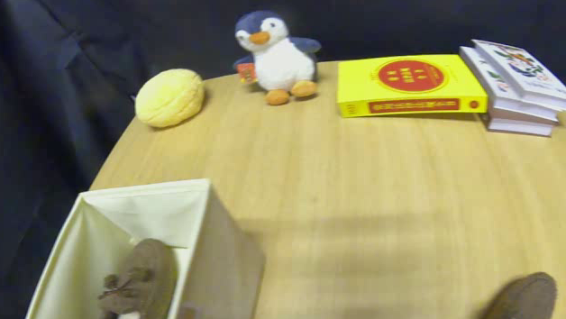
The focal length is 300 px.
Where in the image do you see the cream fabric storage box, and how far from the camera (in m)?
[216, 278], 0.224 m

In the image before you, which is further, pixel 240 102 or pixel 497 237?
pixel 240 102

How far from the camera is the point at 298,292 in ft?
1.02

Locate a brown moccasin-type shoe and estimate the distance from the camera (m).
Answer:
(140, 287), 0.275 m

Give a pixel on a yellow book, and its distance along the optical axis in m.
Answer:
(411, 85), 0.483 m

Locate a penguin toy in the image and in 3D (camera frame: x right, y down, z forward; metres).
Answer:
(279, 58), at (0.000, -0.234, 0.560)

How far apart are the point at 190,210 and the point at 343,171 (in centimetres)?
24.6

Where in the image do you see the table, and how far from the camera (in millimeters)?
(378, 197), 390 millimeters

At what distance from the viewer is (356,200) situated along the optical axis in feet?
1.30

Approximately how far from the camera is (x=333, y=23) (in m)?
0.67

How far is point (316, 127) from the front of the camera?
0.53m

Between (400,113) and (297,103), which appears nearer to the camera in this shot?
(400,113)

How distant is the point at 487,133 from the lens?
430mm

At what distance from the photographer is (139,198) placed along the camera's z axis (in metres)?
0.27

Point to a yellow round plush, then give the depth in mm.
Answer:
[168,98], 587 mm

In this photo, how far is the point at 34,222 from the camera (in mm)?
673

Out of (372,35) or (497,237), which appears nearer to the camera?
(497,237)

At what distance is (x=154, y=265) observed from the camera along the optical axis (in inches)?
11.88

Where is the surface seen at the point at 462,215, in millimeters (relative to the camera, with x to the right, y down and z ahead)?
(243, 70, 338)

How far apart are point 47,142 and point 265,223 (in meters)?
0.87

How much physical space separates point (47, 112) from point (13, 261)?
0.59 meters

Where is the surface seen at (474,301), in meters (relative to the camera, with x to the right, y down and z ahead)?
(0.231, 0.166, 0.251)

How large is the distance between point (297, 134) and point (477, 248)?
35.5cm
